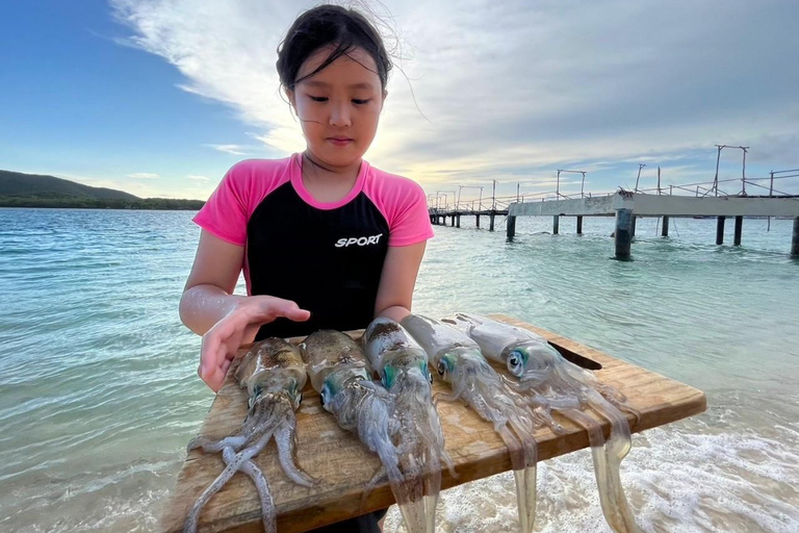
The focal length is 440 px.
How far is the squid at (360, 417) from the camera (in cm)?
41.3
